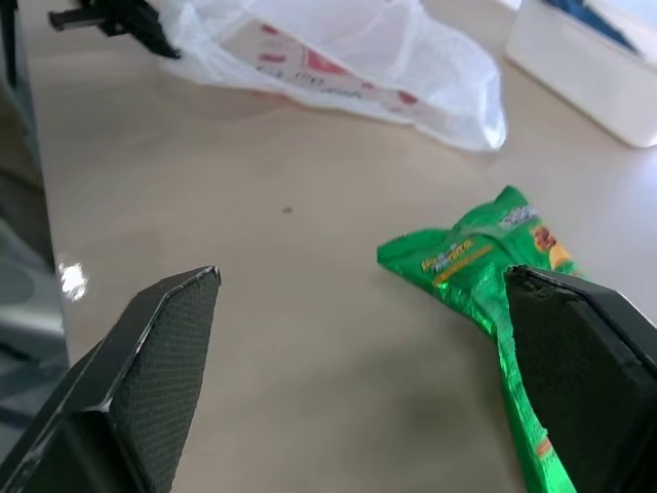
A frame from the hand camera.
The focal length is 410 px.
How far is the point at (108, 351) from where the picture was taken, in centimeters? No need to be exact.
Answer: I'd estimate 6 centimeters.
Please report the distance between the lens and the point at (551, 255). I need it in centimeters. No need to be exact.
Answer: It's about 26 centimeters away.
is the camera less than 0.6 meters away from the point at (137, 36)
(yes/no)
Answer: yes
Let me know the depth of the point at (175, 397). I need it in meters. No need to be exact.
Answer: Looks like 0.07 meters.
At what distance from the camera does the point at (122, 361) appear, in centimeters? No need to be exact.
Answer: Roughly 6 centimeters from the viewpoint.
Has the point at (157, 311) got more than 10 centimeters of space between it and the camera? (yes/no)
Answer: no
